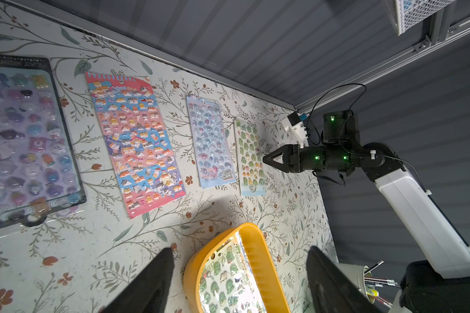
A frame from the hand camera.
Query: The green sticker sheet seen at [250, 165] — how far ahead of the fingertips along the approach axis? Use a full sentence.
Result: For the fingertips to be even with the green sticker sheet seen at [250, 165], the arm must advance 13.8 inches.
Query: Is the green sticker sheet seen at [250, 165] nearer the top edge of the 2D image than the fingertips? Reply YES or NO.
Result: YES.
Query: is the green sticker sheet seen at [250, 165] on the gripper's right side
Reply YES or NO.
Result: YES
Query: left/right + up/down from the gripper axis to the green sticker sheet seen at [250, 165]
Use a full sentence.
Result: In the gripper frame, pointing the fingers straight at the green sticker sheet seen at [250, 165] calls for a shift of 1.3 inches right and 5.8 inches down.
